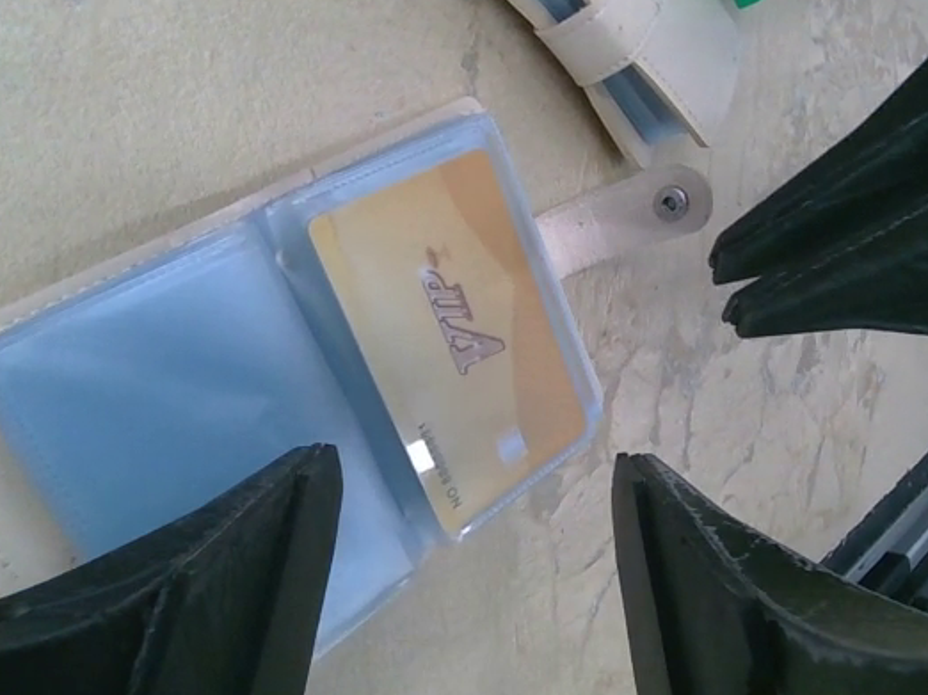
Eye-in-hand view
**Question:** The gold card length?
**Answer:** approx. 0.085 m

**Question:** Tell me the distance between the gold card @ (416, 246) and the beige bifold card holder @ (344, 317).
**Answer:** approx. 0.026 m

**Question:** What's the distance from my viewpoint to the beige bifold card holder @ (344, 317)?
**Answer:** approx. 0.177 m

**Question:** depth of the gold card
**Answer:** approx. 0.188 m

